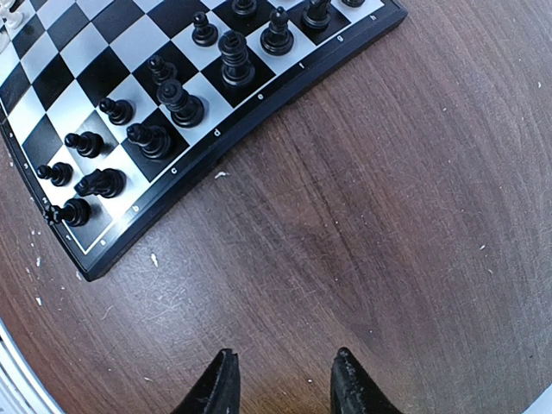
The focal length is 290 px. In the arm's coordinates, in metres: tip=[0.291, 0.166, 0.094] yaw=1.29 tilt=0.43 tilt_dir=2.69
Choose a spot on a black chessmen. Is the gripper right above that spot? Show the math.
Black chessmen: pixel (277, 38)
Where the gripper would land: (274, 293)
Offset right in the picture ≈ 0.003 m
Offset up in the picture ≈ 0.148 m
Picture right, in the arm's axes = (cos(yaw), sin(yaw)) = (cos(1.29), sin(1.29)) = (0.277, 0.961)
Picture up, in the arm's axes = (-sin(yaw), cos(yaw)) = (-0.961, 0.277)
Move = offset right × picture right + offset up × picture up = 0.003 × (0.277, 0.961) + 0.148 × (-0.961, 0.277) = (-0.141, 0.044) m
New position = tip + move = (0.291, 0.166) + (-0.141, 0.044) = (0.150, 0.210) m
Length of the move = √((-0.141)² + 0.044²) = 0.148 m
Lined up (within 0.02 m)? 0.148 ≥ 0.02, so no
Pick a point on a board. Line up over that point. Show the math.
Board: pixel (75, 53)
Where the gripper would land: (274, 293)
Offset right in the picture ≈ -0.135 m
Offset up in the picture ≈ 0.161 m
Picture right, in the arm's axes = (cos(yaw), sin(yaw)) = (cos(1.29), sin(1.29)) = (0.277, 0.961)
Picture up, in the arm's axes = (-sin(yaw), cos(yaw)) = (-0.961, 0.277)
Move = offset right × picture right + offset up × picture up = -0.135 × (0.277, 0.961) + 0.161 × (-0.961, 0.277) = (-0.192, -0.085) m
New position = tip + move = (0.291, 0.166) + (-0.192, -0.085) = (0.099, 0.081) m
Length of the move = √((-0.192)² + (-0.085)²) = 0.210 m
Lined up already (within 0.02 m)? 0.210 ≥ 0.02, so no
